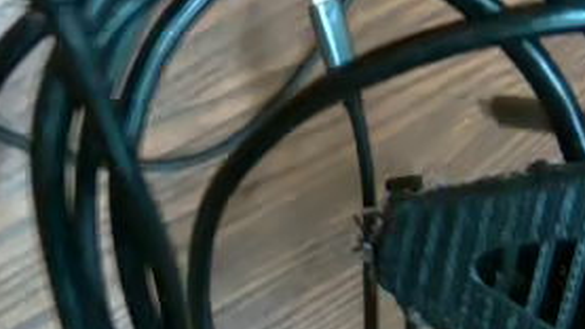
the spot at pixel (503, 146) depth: 32.6 centimeters
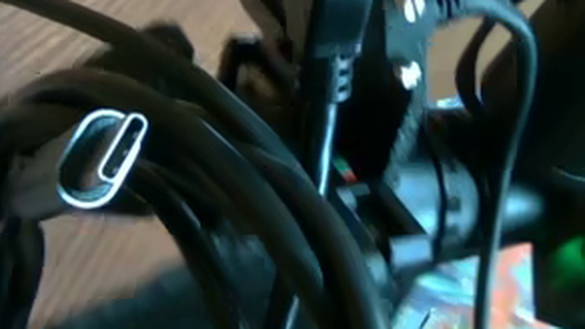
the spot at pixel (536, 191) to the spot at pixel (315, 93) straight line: 10.9 centimeters
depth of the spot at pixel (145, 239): 49.3 centimeters
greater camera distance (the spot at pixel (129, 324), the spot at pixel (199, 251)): the spot at pixel (129, 324)
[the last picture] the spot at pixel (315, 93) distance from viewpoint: 14.0 centimeters
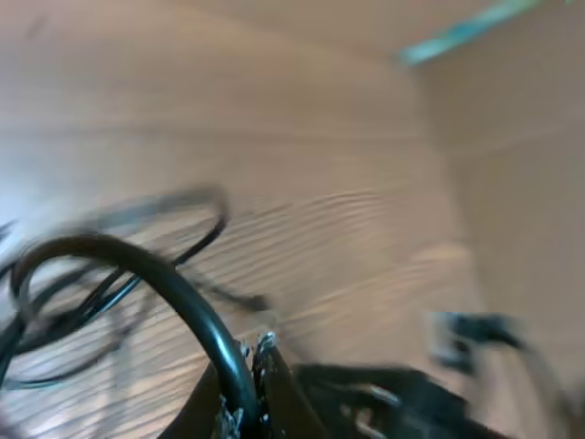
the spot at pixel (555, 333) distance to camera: 76.7 centimeters
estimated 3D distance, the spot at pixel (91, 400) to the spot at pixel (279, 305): 20.7 centimeters
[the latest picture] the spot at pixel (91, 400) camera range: 27.6 centimeters
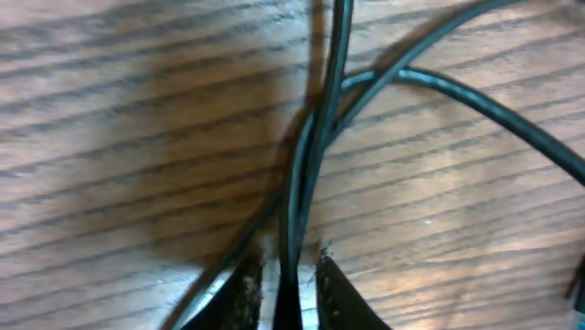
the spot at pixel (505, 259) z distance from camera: 12.1 centimeters
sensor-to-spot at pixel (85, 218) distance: 8.3 centimeters
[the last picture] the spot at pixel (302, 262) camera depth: 10.1 centimeters
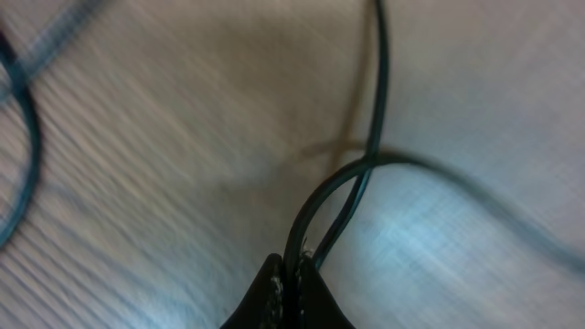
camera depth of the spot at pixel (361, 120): 13.7 centimeters
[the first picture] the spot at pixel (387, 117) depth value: 29.2 centimeters
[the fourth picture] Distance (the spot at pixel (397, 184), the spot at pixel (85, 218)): 9.6 centimeters
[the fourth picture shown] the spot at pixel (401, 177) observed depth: 10.0 centimeters
